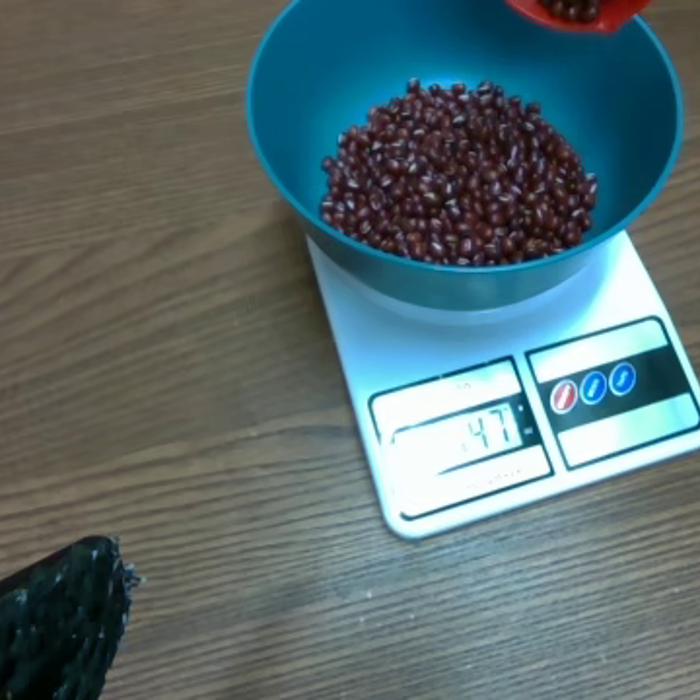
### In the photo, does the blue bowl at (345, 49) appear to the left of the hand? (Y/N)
Y

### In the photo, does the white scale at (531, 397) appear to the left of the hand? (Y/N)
N

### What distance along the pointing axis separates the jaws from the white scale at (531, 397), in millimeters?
172 millimeters

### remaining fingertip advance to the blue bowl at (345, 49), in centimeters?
24.8 centimeters

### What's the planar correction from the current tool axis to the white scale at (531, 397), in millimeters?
right: 43 millimeters and down: 69 millimeters

